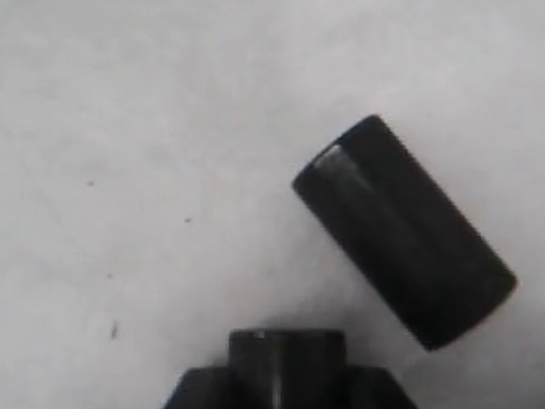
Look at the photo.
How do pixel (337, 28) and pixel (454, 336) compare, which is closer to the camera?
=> Pixel (454, 336).
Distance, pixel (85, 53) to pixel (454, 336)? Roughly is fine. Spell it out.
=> Seven centimetres.
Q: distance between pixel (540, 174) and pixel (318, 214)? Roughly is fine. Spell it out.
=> Four centimetres.
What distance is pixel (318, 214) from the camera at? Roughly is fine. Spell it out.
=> Eleven centimetres.
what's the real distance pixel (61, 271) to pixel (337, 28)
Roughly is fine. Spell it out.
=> Six centimetres.
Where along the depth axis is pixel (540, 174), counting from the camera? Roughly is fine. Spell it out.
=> Twelve centimetres.
